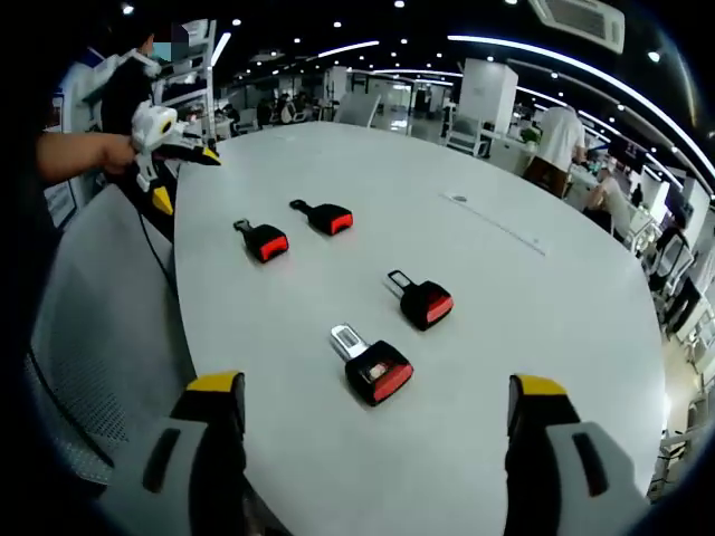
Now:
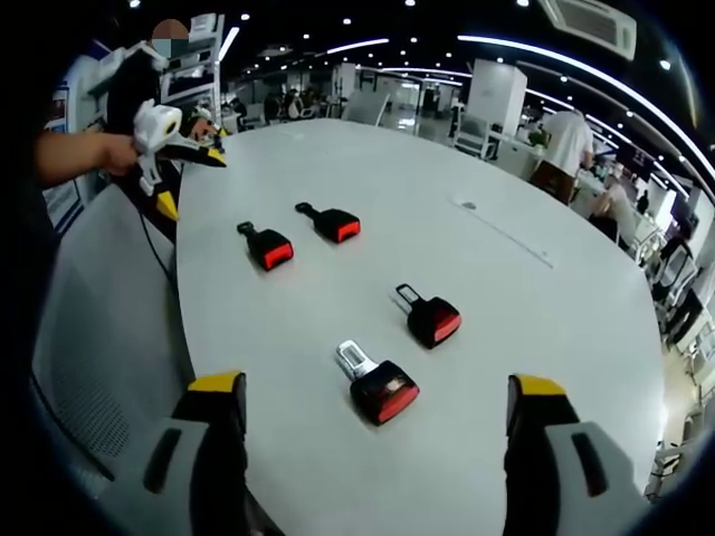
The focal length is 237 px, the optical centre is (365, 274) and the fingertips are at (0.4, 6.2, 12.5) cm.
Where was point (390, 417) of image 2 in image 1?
[385, 396]
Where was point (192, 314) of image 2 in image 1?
[191, 308]
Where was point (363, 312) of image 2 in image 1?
[357, 297]
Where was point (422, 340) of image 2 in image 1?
[415, 322]
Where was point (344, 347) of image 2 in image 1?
[338, 330]
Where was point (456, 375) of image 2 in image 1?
[450, 356]
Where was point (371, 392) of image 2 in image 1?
[366, 372]
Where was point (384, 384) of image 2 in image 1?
[379, 363]
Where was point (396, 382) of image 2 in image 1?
[390, 361]
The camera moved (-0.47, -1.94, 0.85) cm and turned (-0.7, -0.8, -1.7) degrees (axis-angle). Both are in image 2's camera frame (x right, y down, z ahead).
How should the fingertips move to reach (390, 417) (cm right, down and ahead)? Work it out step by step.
Match in image 1: (385, 396)
Lens distortion: too large to triangulate
Estimated depth: about 17.8 cm
Right of the camera: about 2.2 cm
Down from the camera: about 12.4 cm
From the fingertips = (right, down, depth) - fingertips = (2.2, 12.4, 17.8) - (0.4, 6.2, 12.5) = (1.8, 6.2, 5.3) cm
Would closing now pinch that exact spot? no
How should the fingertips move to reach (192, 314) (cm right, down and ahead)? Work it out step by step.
Match in image 1: (191, 308)
Lens distortion: too large to triangulate
Estimated depth: about 24.6 cm
Right of the camera: about -22.5 cm
Down from the camera: about 5.3 cm
From the fingertips = (right, down, depth) - fingertips = (-22.5, 5.3, 24.6) - (0.4, 6.2, 12.5) = (-22.9, -0.9, 12.1) cm
Would closing now pinch that exact spot? no
